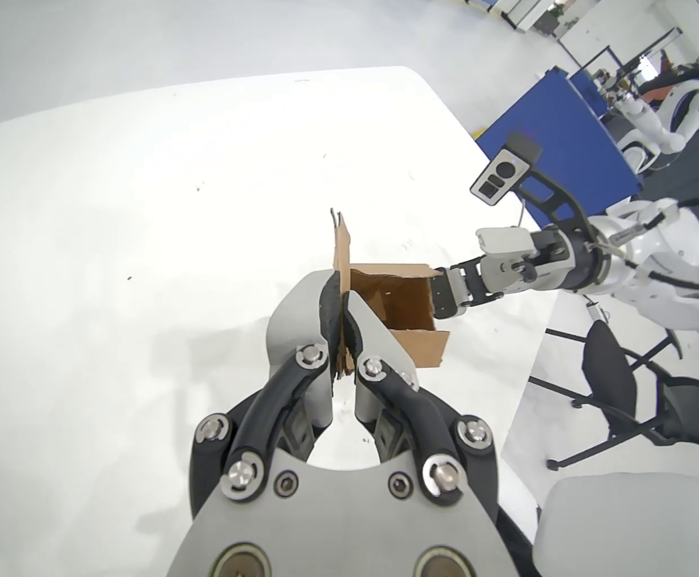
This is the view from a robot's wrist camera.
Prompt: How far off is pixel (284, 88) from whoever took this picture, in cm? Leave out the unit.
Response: 38.3

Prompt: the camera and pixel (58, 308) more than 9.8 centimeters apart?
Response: yes

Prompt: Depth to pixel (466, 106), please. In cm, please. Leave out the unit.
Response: 256.7

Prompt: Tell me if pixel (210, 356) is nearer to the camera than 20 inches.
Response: yes

